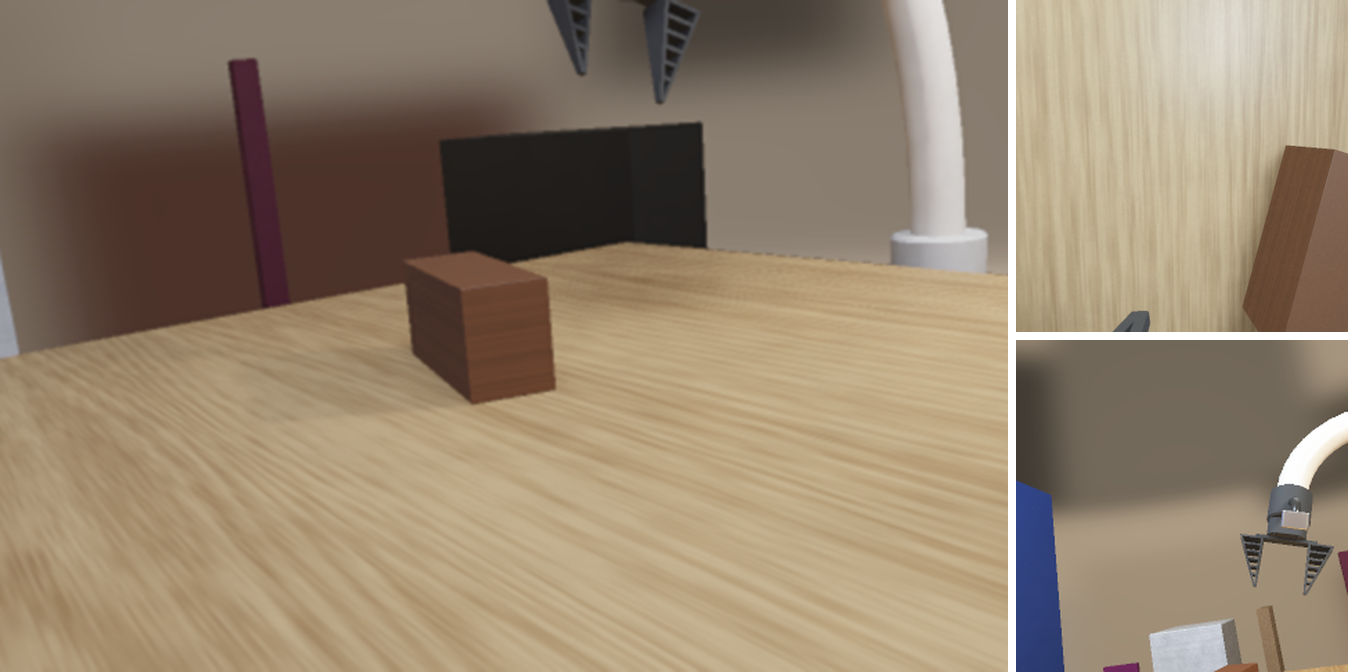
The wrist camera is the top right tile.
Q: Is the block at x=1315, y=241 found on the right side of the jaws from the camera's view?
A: Yes
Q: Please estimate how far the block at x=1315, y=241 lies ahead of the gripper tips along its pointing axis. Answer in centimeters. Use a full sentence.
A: In the pointing direction, the distance still to close between the jaws and the block at x=1315, y=241 is 11.9cm.
